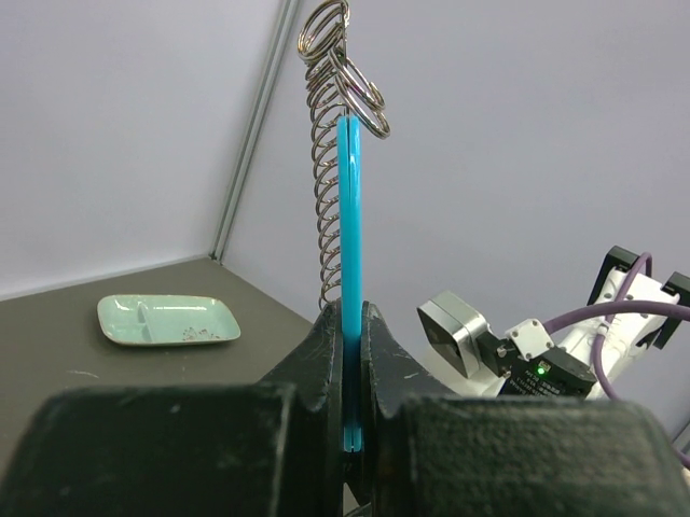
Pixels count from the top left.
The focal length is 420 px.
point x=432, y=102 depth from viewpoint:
79 cm.
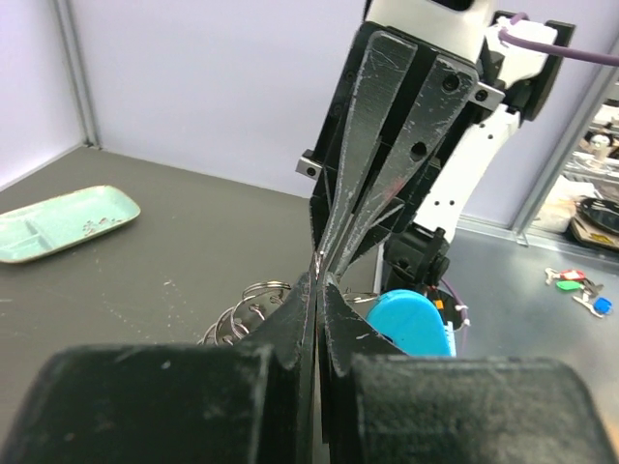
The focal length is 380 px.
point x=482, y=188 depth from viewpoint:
80 cm.
